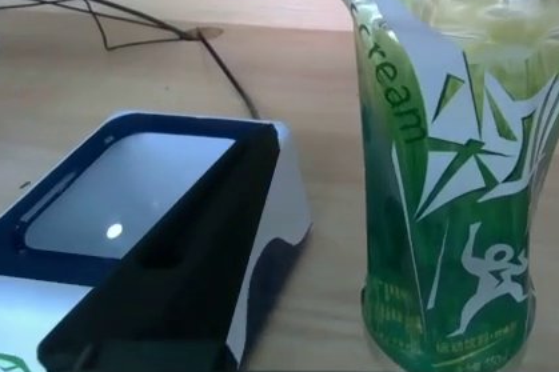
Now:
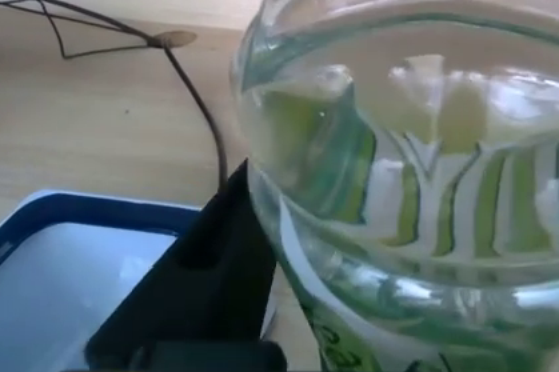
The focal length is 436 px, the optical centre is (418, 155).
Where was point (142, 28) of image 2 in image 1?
[175, 24]
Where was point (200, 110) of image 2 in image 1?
[232, 86]
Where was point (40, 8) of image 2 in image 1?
[86, 7]
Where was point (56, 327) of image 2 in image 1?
[145, 199]
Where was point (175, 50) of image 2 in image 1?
[209, 40]
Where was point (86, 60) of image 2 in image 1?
[127, 51]
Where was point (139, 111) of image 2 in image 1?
[178, 88]
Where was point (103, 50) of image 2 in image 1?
[141, 42]
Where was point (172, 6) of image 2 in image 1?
[203, 5]
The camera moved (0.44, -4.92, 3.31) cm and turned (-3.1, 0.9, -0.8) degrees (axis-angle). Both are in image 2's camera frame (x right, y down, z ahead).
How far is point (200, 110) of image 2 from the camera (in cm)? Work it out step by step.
Match in image 1: (232, 86)
Lens distortion: small
Corrected for the turn = (232, 86) rotated by (3.1, -0.9, 0.8) degrees = (223, 58)
Parallax in y = 58 - 110 = -52 px
Pixels from centre = 58 - 155 = -97 px
Depth = (focal length * move down - pixels from centre * move ahead) / parallax = (436 * (-4.92) - (-97) * 3.31) / (-52) = (-2145.12 - (-321.07)) / (-52) = -1824.05 / (-52) = 35.1 cm
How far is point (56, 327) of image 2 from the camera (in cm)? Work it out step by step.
Match in image 1: (145, 199)
Lens distortion: small
Corrected for the turn = (145, 199) rotated by (3.1, -0.9, 0.8) degrees = (136, 172)
Parallax in y = 172 - 327 = -155 px
Pixels from centre = 172 - 155 = 17 px
Depth = (focal length * move down - pixels from centre * move ahead) / parallax = (436 * (-4.92) - 17 * 3.31) / (-155) = (-2145.12 - 56.27) / (-155) = -2201.39 / (-155) = 14.2 cm
